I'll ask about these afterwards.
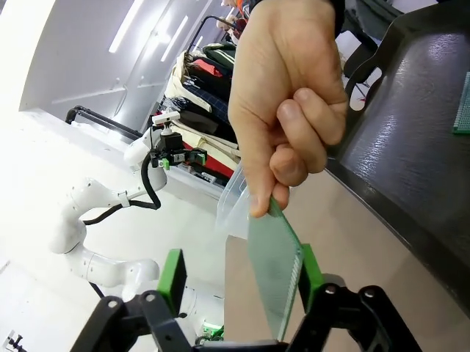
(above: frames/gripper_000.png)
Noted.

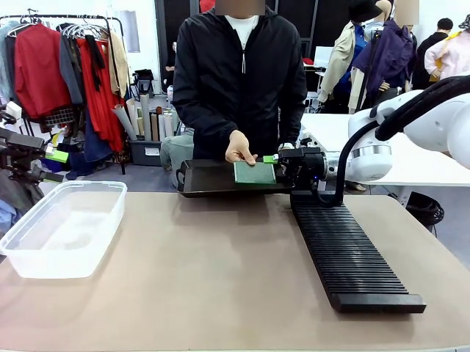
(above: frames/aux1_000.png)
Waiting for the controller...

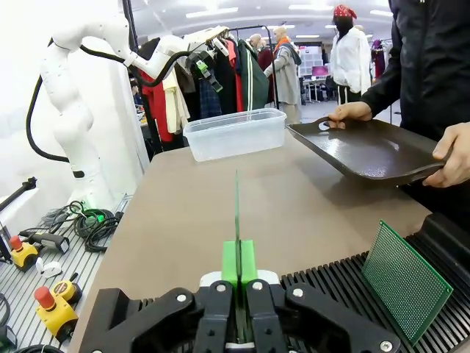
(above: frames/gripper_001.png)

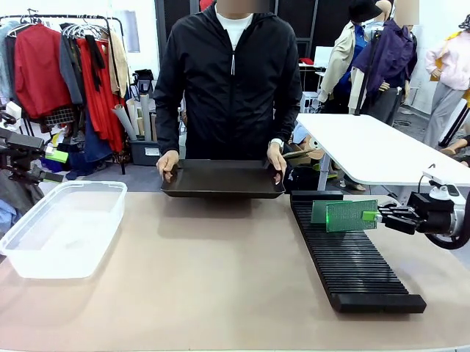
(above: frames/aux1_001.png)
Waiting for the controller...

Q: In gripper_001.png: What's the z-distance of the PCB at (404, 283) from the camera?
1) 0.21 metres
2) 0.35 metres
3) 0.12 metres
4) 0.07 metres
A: 1)
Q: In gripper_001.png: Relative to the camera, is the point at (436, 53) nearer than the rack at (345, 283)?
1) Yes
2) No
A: 2)
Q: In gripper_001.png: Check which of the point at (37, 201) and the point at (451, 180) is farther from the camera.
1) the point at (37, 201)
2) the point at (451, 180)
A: 1)
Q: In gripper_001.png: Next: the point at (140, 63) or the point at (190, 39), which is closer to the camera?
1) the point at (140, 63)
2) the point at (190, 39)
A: 1)
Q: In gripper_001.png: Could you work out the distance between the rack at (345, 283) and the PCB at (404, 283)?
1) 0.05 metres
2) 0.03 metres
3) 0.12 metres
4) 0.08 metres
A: 4)
